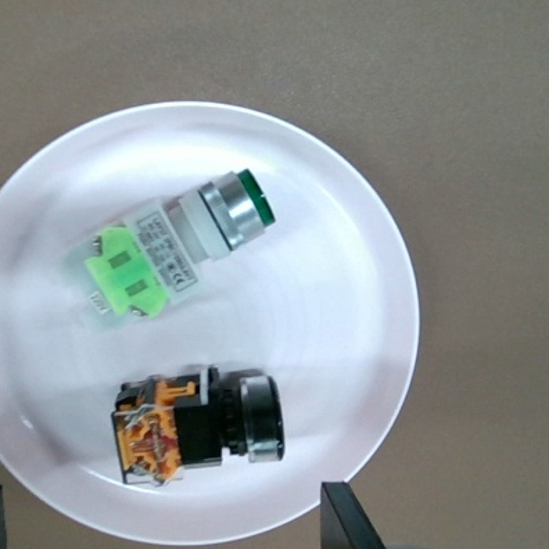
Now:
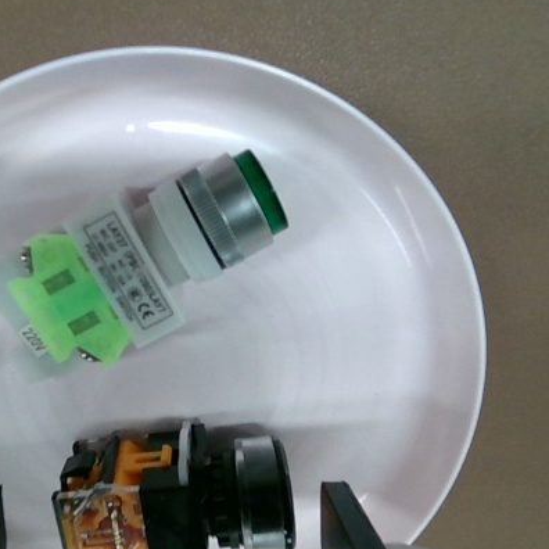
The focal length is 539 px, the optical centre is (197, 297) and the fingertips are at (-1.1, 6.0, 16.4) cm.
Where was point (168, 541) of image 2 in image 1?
[193, 446]
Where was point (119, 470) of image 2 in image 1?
[157, 398]
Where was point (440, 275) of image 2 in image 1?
[386, 259]
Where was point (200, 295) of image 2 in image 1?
[214, 272]
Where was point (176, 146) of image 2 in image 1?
[195, 167]
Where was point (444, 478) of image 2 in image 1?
[393, 407]
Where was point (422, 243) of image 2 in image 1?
[373, 236]
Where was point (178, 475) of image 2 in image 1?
[200, 399]
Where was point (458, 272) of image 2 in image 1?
[397, 256]
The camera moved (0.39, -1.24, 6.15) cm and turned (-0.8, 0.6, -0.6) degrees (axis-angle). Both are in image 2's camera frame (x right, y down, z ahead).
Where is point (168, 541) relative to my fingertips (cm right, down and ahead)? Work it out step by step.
Match in image 1: (193, 446)
Lens distortion: small
With the camera's turn undone = (193, 446) rotated by (0.8, -0.6, 0.6) degrees = (186, 438)
Disparity in y = 438 - 541 = -103 px
Pixels from centre = 438 - 297 = 141 px
Depth = (focal length · move down - pixels from centre · move ahead) / disparity = (539 · (-1.24) - 141 · 6.15) / (-103) = (-668.36 - 867.15) / (-103) = -1535.51 / (-103) = 14.9 cm
Right of the camera = (x - centre x) · depth / focal length = (168 - 197) · 14.9 / 539 = -0.8 cm
Down from the camera = (y - centre y) · depth / focal length = (541 - 297) · 14.9 / 539 = 6.7 cm
Offset = (right, down, depth) - fingertips = (-0.8, 6.7, 14.9) - (-1.1, 6.0, 16.4) = (0.3, 0.7, -1.5) cm
Is that point where the fingertips would close? yes
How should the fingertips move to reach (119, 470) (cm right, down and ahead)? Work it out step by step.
Match in image 1: (157, 398)
Lens distortion: small
With the camera's turn undone = (157, 398) rotated by (0.8, -0.6, 0.6) degrees = (150, 390)
Disparity in y = 390 - 470 = -80 px
Pixels from centre = 390 - 297 = 93 px
Depth = (focal length · move down - pixels from centre · move ahead) / disparity = (539 · (-1.24) - 93 · 6.15) / (-80) = (-668.36 - 571.95) / (-80) = -1240.31 / (-80) = 15.5 cm
Right of the camera = (x - centre x) · depth / focal length = (119 - 197) · 15.5 / 539 = -2.2 cm
Down from the camera = (y - centre y) · depth / focal length = (470 - 297) · 15.5 / 539 = 5.0 cm
Offset = (right, down, depth) - fingertips = (-2.2, 5.0, 15.5) - (-1.1, 6.0, 16.4) = (-1.1, -1.0, -0.9) cm
Is that point where the fingertips would close? maybe
